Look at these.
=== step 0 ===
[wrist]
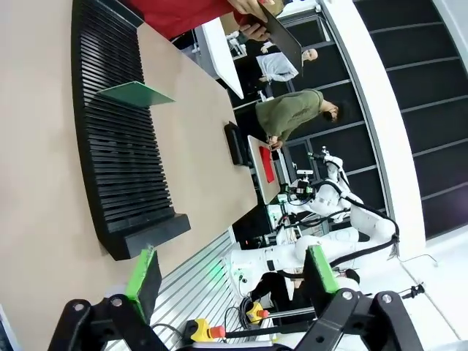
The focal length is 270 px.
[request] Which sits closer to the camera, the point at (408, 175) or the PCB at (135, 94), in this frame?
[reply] Pretty sure it's the PCB at (135, 94).
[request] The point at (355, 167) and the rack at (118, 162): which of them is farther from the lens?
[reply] It would be the point at (355, 167).
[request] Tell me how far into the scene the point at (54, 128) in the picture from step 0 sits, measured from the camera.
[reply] 263 millimetres.
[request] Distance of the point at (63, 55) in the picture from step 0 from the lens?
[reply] Looks like 294 millimetres.
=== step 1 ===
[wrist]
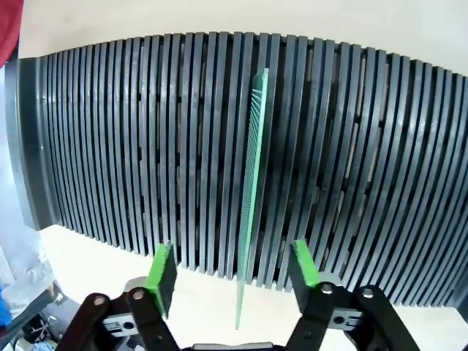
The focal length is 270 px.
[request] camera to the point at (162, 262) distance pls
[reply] The camera is 123 millimetres from the point at (162, 262).
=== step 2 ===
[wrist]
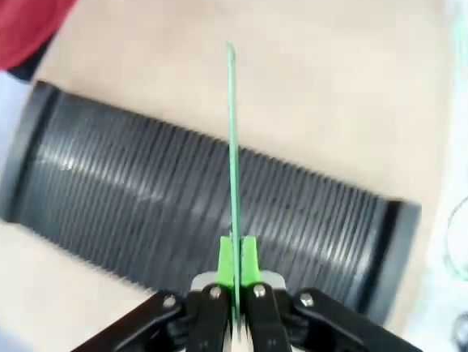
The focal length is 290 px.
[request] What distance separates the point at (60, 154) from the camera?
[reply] Its depth is about 303 millimetres.
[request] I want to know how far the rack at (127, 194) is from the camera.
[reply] The rack at (127, 194) sits about 297 millimetres away.
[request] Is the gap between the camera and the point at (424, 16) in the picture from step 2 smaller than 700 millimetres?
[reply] Yes.
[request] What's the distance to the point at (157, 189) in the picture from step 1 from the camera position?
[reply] It's roughly 190 millimetres from the lens.
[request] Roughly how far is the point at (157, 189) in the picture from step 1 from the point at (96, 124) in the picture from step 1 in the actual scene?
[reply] About 71 millimetres, straight-line.
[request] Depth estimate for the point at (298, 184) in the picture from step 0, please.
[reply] It's roughly 1260 millimetres from the lens.
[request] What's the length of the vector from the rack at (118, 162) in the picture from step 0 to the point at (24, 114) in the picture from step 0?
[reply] I'd say 155 millimetres.
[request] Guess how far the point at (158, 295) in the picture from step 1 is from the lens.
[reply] Looks like 103 millimetres.
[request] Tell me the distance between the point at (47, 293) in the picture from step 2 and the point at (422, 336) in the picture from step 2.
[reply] Roughly 622 millimetres in a straight line.
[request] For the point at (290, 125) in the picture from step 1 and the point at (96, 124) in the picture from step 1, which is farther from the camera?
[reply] I'd go with the point at (96, 124) in the picture from step 1.
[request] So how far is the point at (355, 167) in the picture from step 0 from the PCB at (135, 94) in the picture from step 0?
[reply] Around 4969 millimetres.
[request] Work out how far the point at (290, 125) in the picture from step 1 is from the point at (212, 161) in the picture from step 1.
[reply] 54 millimetres
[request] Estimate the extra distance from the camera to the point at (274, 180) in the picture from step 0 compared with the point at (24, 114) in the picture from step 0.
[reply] 2539 millimetres farther.
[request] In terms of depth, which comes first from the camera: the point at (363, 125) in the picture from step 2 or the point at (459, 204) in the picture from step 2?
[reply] The point at (363, 125) in the picture from step 2 is closest.
